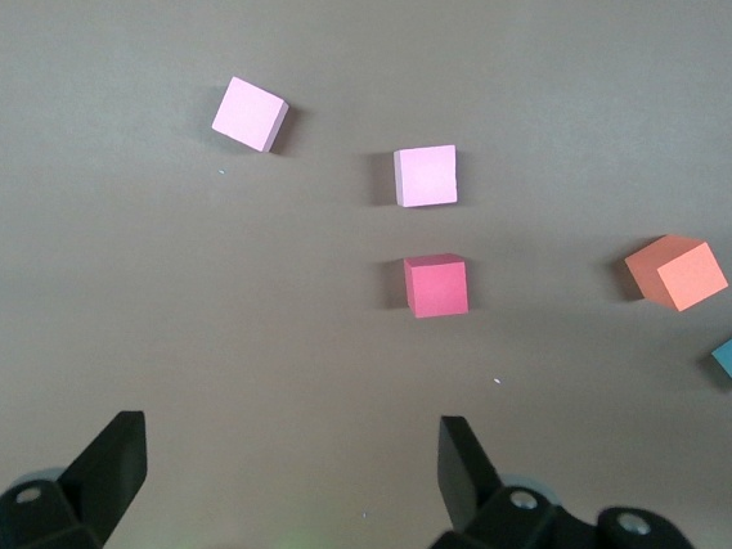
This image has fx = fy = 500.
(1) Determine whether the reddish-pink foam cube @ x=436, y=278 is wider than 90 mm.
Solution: nope
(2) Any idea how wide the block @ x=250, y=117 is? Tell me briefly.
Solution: The breadth of the block @ x=250, y=117 is about 66 mm.
